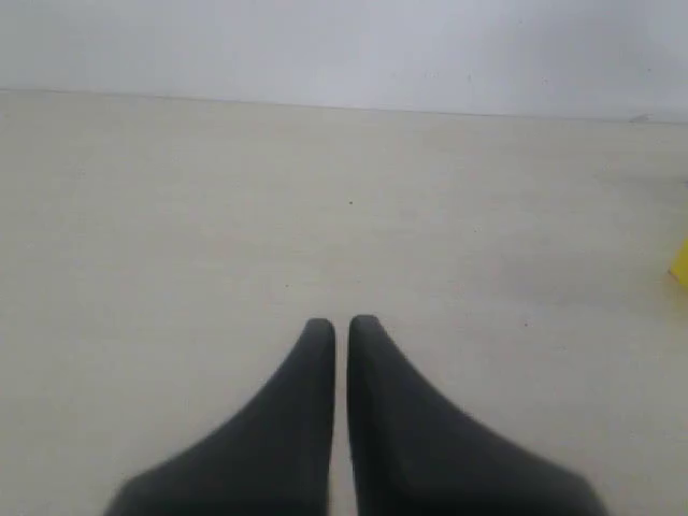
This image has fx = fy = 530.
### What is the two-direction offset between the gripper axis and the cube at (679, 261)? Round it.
0.27 m right / 0.10 m down

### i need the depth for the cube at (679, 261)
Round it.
0.42 m

